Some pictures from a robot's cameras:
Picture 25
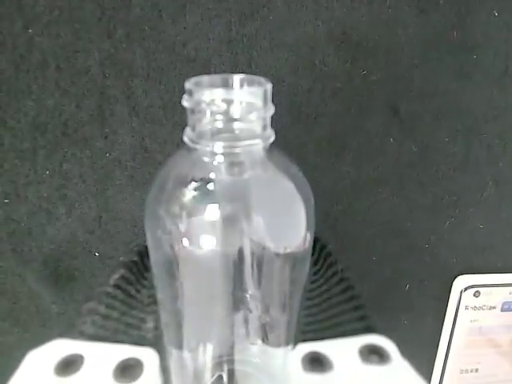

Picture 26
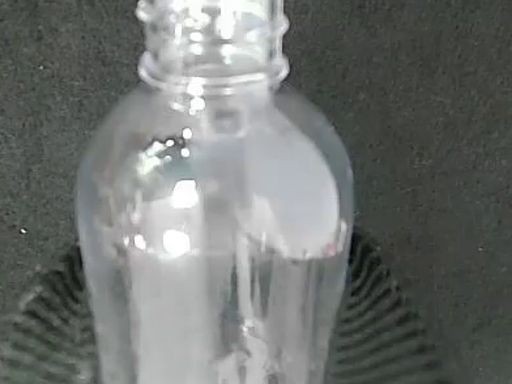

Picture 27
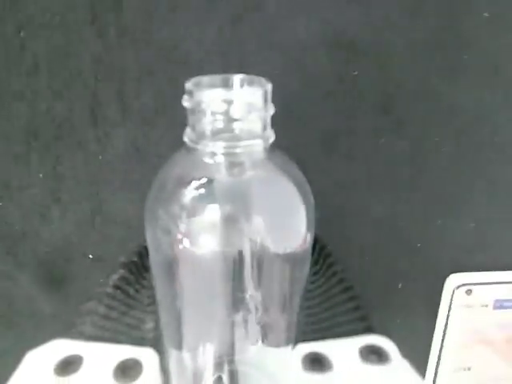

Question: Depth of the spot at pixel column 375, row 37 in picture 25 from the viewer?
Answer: 19.1 centimeters or so.

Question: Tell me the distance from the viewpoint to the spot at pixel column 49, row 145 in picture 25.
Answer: Around 17.6 centimeters.

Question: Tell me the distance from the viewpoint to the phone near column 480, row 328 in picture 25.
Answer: It's roughly 23.7 centimeters from the lens.

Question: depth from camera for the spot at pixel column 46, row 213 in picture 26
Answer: Its depth is about 18.9 centimeters.

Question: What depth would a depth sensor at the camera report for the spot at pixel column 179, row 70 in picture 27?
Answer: The depth is 18.1 centimeters.

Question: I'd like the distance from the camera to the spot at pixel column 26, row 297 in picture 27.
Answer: Estimated at 19.0 centimeters.

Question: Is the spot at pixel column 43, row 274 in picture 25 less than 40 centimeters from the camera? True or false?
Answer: True

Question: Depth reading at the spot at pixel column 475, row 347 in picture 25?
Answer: Approximately 23.9 centimeters.

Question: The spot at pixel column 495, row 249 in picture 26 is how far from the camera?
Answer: Depth: 21.5 centimeters.

